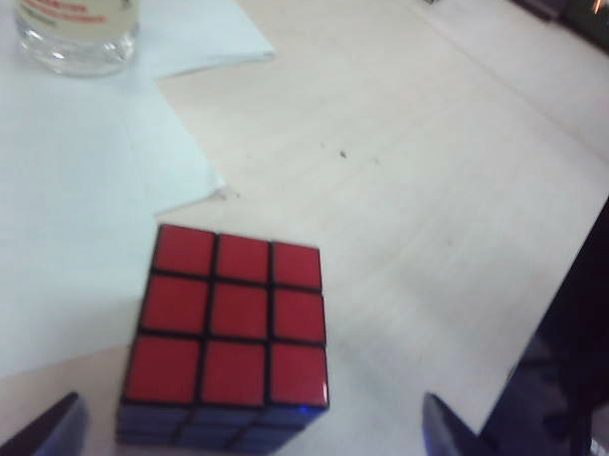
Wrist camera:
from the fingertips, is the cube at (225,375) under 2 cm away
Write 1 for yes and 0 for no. 0
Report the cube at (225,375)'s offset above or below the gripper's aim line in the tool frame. down 2.1 cm
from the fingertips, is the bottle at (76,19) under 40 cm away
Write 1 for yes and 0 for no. 1
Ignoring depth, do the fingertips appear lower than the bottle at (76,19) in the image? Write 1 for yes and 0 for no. 1
